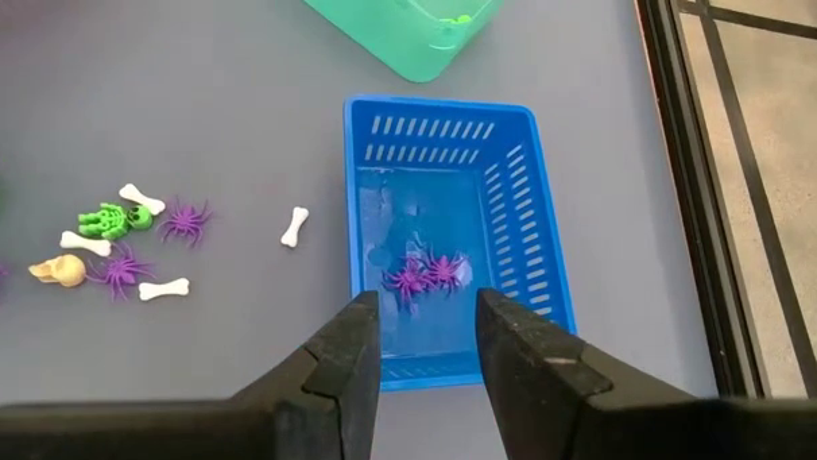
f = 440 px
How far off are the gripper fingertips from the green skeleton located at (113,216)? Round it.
Around 21 centimeters, I'd say.
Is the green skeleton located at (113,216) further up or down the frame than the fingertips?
In the frame, the green skeleton located at (113,216) appears further up.
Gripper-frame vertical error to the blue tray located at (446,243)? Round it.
It's 4 centimeters down in the gripper's frame.
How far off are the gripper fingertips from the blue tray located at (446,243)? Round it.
Around 18 centimeters, I'd say.
